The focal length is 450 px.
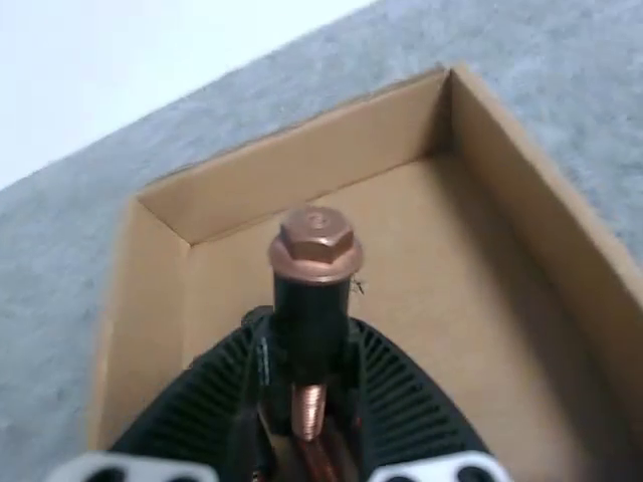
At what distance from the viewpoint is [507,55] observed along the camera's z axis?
25.5cm

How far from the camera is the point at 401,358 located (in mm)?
105

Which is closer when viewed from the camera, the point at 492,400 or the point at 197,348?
the point at 492,400

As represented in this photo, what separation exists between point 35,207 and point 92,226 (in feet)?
0.231

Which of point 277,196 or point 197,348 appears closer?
point 197,348

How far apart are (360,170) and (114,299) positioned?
115 mm

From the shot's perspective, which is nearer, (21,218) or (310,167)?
(310,167)

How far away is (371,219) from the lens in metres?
0.207

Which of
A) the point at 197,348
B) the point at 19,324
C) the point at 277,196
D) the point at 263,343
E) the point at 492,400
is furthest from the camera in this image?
the point at 19,324

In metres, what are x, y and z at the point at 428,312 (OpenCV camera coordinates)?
(0.035, 0.027, 0.169)

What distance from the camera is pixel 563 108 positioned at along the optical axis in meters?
0.216

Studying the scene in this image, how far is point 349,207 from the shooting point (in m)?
0.215

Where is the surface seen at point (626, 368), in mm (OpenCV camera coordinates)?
(80, 34, 123)

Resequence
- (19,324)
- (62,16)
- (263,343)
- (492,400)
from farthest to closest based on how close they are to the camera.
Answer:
(62,16)
(19,324)
(492,400)
(263,343)

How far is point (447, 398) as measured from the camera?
0.092 meters

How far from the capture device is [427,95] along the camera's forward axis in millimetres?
190

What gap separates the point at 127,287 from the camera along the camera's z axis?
0.168 metres

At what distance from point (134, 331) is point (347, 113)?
0.119m

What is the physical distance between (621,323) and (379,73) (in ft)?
0.703

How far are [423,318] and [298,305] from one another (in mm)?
77

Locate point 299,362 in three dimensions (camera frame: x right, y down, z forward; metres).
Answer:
(-0.009, 0.031, 0.115)

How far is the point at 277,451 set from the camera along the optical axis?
144 mm

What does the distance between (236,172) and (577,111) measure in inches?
6.26
